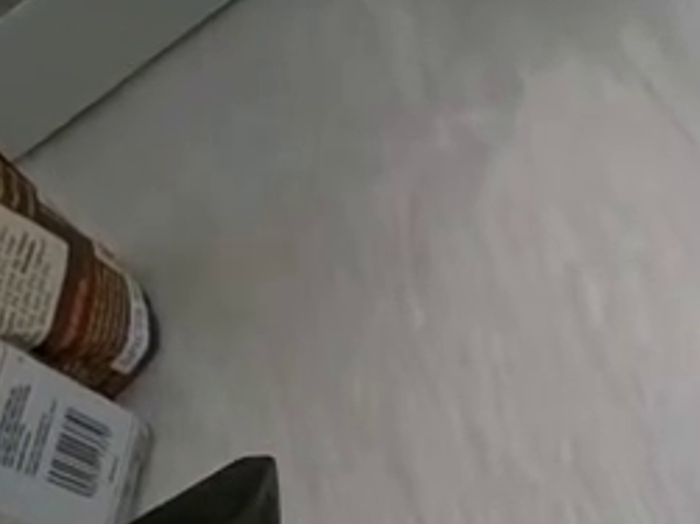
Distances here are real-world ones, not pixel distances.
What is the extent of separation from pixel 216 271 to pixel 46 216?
2.51 inches

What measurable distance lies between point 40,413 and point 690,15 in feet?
0.80

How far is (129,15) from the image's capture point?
37.8cm

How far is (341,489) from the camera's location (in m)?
0.28

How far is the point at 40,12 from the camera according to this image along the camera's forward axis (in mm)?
358

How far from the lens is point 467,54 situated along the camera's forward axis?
13.34 inches

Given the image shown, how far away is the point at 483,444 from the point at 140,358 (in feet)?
0.42

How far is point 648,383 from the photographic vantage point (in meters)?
0.25

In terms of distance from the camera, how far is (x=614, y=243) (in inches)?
10.94

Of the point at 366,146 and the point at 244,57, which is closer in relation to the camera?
the point at 366,146

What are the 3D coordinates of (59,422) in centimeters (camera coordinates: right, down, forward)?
(-8.2, 4.6, 26.6)

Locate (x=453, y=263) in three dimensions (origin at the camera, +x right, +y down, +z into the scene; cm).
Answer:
(3.5, 0.1, 29.8)

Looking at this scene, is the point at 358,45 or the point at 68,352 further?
the point at 358,45

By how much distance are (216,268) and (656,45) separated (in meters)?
0.17

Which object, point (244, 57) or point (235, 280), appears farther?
point (244, 57)

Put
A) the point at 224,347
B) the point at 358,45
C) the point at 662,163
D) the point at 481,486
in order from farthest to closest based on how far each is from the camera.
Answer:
the point at 358,45, the point at 224,347, the point at 662,163, the point at 481,486

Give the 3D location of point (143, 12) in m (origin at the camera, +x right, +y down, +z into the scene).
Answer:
(-0.081, -0.099, 0.380)

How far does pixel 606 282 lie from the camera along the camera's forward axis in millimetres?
272

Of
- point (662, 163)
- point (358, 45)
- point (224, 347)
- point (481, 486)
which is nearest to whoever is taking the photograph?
point (481, 486)

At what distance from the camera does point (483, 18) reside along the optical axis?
344 mm

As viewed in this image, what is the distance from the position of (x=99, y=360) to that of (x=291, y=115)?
0.393 ft

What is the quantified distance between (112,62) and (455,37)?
143mm

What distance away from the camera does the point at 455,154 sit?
318mm
